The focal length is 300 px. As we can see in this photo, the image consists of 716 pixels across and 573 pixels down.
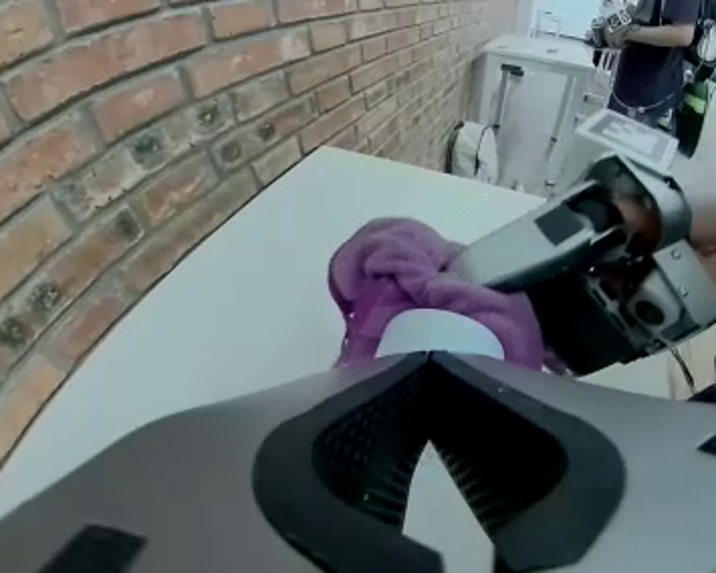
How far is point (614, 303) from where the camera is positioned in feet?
0.50

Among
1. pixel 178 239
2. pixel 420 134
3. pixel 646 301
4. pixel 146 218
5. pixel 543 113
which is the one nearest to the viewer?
pixel 646 301

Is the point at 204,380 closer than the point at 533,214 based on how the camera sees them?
No

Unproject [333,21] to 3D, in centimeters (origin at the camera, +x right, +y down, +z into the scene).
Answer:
(-7.0, -48.5, 44.2)

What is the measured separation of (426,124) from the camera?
41.28 inches

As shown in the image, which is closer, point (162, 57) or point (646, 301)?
point (646, 301)

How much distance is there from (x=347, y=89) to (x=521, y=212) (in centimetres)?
45.1

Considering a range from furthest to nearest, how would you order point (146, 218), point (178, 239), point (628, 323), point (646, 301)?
point (178, 239) → point (146, 218) → point (628, 323) → point (646, 301)

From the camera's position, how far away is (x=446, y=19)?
2.767ft

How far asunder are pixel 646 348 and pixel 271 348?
33.0 centimetres

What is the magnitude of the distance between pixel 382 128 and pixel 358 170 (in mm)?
349

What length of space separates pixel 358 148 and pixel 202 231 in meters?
0.43

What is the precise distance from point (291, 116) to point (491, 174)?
4.519ft

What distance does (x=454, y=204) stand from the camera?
0.43 metres

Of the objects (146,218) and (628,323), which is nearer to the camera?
(628,323)

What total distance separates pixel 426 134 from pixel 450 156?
427 millimetres

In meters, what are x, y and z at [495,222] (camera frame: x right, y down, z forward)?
(0.195, -0.086, 0.401)

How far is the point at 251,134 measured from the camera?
1.404 ft

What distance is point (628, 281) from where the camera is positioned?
14.3cm

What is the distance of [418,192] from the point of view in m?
0.46

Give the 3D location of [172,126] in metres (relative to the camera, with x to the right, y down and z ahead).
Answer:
(-0.236, -0.179, 0.324)

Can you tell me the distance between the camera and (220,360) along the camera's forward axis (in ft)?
1.10

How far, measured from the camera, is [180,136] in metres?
0.34
